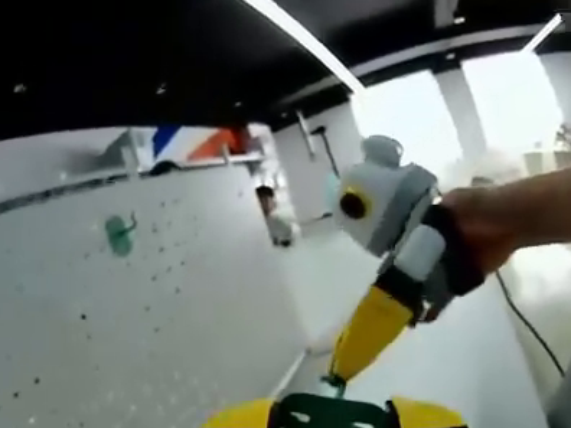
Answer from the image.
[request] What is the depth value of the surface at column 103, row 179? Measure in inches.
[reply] 91.8 in
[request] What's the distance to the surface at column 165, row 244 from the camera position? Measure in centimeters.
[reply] 35.3 cm
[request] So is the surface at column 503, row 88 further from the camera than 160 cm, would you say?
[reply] Yes
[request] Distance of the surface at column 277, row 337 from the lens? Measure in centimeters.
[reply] 49.0 cm
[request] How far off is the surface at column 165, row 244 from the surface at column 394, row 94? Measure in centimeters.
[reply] 550.8 cm
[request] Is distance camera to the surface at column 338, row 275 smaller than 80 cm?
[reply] No
